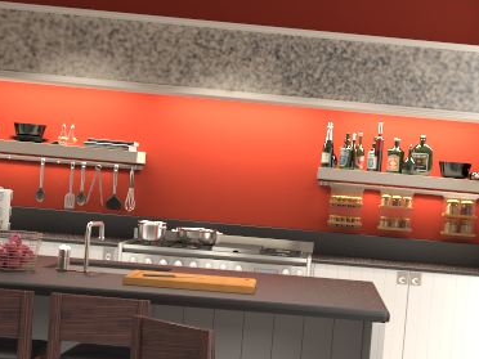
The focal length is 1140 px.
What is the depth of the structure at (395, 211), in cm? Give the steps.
Opposite edges: (396, 191), (396, 233)
Real size ≈ 31.5 cm
Size in pixels = 233 - 191 = 42 px
Distance from the camera = focal length · real size / size in pixels = 1140 · 31.5 / 42 = 855.0 cm
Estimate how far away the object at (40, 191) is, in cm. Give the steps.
Opposite edges: (71, 160), (71, 209)
Real size ≈ 36.5 cm
Size in pixels = 209 - 160 = 49 px
Distance from the camera = focal length · real size / size in pixels = 1140 · 36.5 / 49 = 849.2 cm
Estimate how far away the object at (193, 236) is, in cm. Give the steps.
Opposite edges: (172, 230), (220, 233)
Real size ≈ 34.5 cm
Size in pixels = √((220 - 172)² + (233 - 230)²) = 48 px
Distance from the camera = focal length · real size / size in pixels = 1140 · 34.5 / 48 = 819.4 cm
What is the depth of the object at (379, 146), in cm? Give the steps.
Opposite edges: (379, 123), (378, 171)
Real size ≈ 35.7 cm
Size in pixels = √((379 - 378)² + (171 - 123)²) = 48 px
Distance from the camera = focal length · real size / size in pixels = 1140 · 35.7 / 48 = 847.9 cm
